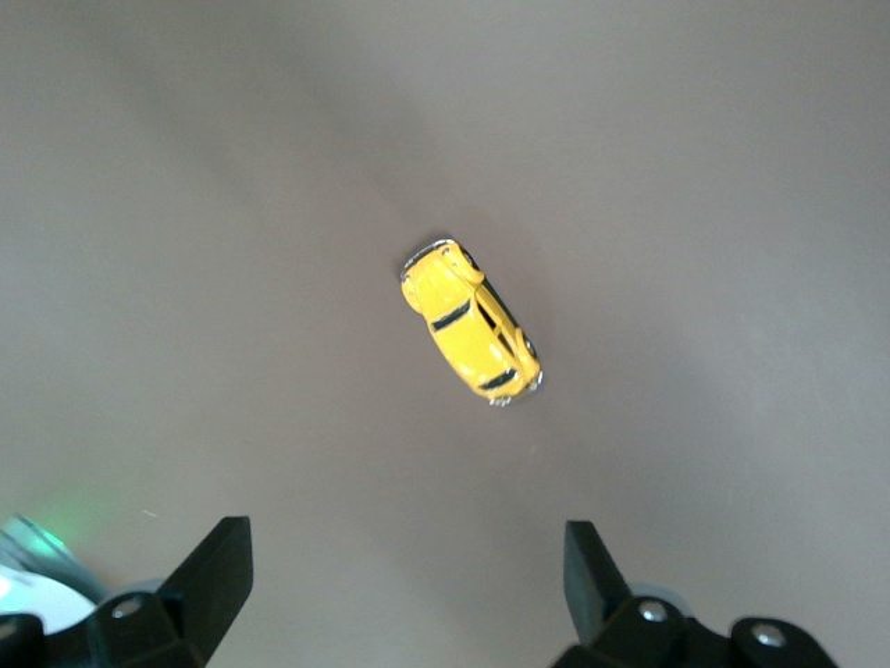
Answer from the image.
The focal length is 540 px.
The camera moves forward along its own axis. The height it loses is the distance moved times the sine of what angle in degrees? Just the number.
66
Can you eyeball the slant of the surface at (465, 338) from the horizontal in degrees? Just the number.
5
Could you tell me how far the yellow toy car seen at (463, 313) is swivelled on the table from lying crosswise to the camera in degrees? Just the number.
53
